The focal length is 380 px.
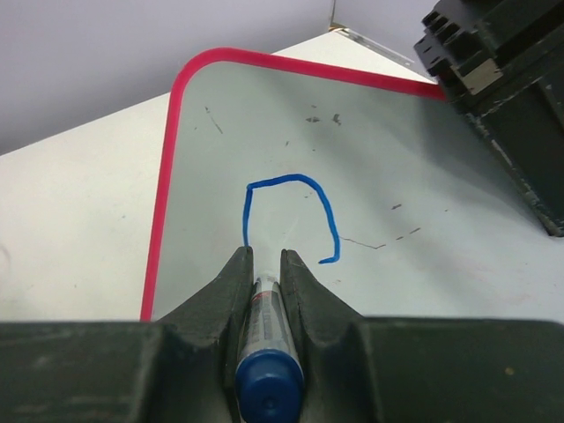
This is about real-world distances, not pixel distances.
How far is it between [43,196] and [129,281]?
0.17 meters

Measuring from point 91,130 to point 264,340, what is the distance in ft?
1.79

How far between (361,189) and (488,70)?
0.07m

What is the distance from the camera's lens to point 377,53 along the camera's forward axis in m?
0.75

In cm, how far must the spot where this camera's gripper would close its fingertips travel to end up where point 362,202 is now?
5.1

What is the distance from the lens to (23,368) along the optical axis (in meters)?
0.03

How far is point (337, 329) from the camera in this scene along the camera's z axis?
0.07 metres

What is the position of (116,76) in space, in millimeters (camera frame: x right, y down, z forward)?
(-263, -215, 599)

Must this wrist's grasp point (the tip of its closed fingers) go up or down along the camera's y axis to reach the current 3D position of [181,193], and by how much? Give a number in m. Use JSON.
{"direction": "up", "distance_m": 0.027}

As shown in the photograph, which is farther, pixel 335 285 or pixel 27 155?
pixel 27 155

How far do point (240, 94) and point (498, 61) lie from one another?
0.10 metres

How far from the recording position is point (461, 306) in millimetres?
171

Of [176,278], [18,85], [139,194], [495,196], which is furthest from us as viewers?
[18,85]

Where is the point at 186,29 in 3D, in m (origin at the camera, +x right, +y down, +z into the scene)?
(-0.160, -0.304, 0.631)

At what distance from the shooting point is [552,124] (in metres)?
0.13

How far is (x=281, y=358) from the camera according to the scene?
2.90 inches

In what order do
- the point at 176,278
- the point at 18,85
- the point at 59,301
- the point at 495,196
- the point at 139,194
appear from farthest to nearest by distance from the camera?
the point at 18,85, the point at 139,194, the point at 59,301, the point at 176,278, the point at 495,196

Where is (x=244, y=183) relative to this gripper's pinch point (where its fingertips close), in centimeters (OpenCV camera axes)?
(-1.1, -3.1, 2.7)

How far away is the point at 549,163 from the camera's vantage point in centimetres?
14.1

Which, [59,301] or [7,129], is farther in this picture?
[7,129]

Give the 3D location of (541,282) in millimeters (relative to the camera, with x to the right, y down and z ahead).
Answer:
(112, 31, 166)

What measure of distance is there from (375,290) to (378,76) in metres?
0.09

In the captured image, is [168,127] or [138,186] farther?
[138,186]

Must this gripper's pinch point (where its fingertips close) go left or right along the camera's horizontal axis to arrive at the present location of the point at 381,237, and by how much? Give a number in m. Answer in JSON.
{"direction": "right", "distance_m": 0.050}

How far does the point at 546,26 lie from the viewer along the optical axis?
0.361ft

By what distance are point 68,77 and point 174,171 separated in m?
0.49

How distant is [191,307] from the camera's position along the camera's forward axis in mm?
87
